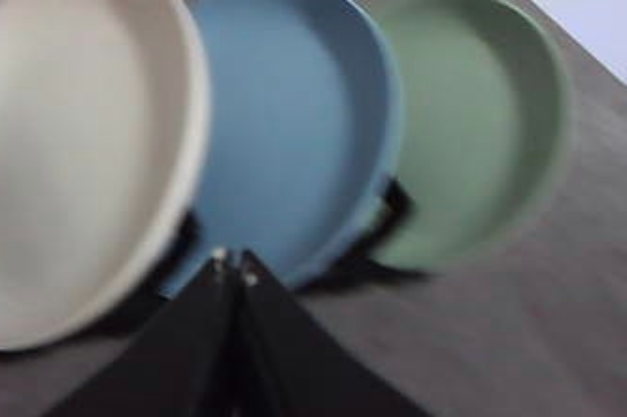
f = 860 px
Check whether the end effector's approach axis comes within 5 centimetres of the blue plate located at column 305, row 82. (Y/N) N
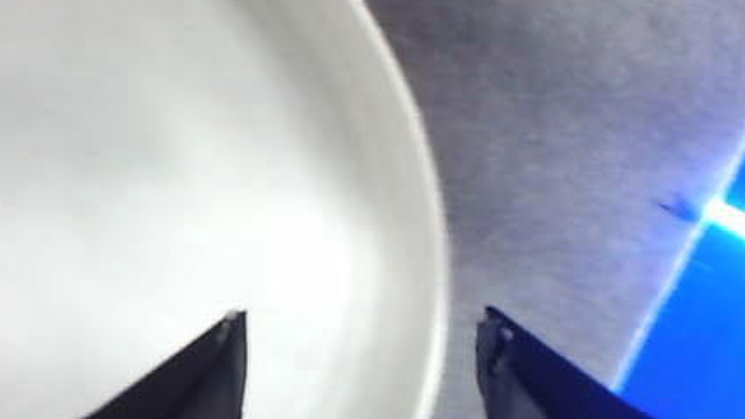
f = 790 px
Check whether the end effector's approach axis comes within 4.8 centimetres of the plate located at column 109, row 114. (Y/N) N
